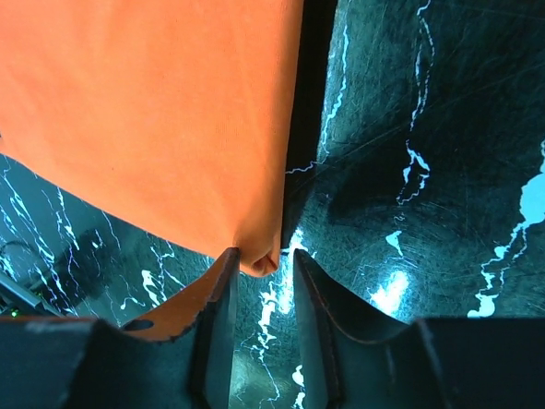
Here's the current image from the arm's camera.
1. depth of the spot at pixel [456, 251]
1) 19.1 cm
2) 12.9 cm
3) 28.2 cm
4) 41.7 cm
2
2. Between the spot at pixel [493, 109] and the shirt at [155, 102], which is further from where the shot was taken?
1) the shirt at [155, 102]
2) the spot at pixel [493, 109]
1
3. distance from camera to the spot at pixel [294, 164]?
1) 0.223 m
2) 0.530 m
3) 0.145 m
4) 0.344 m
3
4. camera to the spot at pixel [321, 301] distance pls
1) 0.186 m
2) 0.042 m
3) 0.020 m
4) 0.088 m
4
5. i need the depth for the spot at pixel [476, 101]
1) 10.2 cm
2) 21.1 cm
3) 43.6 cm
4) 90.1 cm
1
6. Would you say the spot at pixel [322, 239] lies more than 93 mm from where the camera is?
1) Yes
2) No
1
